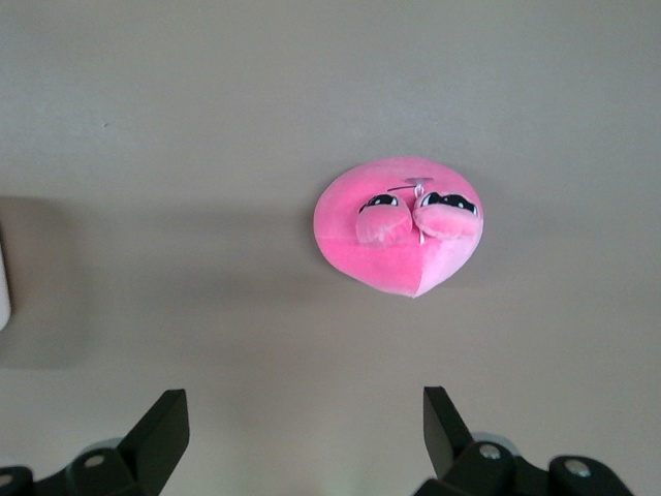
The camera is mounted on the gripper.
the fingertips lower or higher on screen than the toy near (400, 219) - lower
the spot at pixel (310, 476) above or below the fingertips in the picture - below
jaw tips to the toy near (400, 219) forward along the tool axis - 17.5 centimeters
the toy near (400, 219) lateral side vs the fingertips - right
